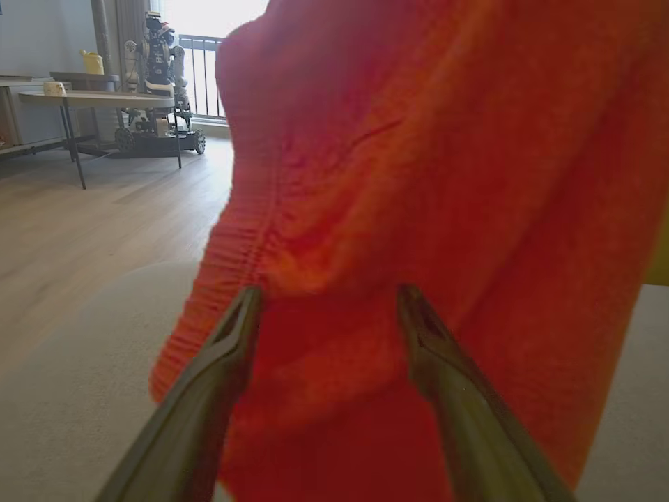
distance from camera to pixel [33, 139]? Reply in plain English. Roughly 6.0 feet.
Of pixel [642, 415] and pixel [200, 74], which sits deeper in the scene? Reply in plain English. The farther one is pixel [200, 74].
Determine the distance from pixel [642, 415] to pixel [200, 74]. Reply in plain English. Estimated: 12.1 feet.
